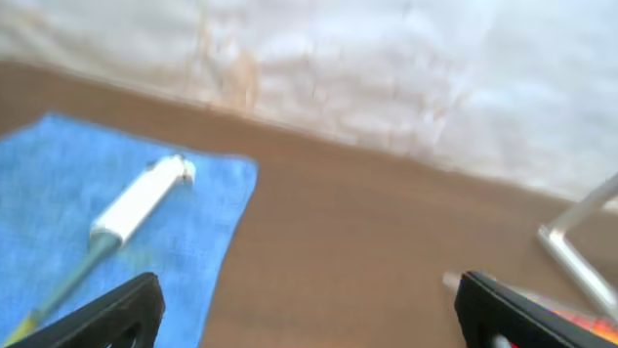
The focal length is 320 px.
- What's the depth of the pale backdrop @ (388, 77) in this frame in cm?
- 57.7 centimetres.
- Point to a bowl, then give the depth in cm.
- Not in frame.
